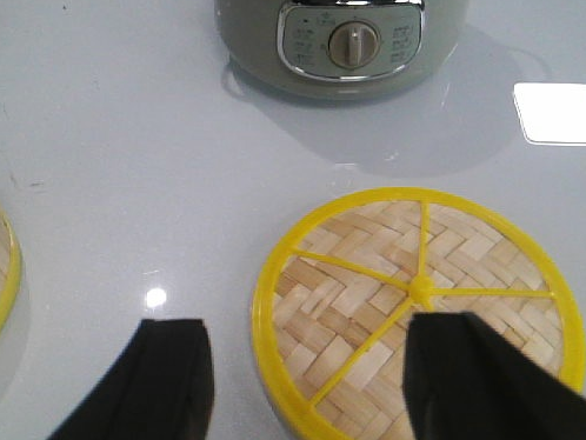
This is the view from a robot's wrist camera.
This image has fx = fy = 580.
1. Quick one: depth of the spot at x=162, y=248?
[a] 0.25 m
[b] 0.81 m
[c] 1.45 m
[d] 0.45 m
d
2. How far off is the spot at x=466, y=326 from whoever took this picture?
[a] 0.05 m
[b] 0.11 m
b
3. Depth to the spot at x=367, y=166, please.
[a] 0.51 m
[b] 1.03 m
a
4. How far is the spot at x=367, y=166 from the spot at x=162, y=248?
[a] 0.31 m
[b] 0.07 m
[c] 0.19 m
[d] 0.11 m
c
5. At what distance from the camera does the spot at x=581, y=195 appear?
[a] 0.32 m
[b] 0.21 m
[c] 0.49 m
c
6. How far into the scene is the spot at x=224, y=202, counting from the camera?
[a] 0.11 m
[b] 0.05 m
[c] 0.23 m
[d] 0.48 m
d
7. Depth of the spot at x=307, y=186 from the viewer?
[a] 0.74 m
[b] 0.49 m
b
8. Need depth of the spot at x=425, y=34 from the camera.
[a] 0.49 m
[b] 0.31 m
a
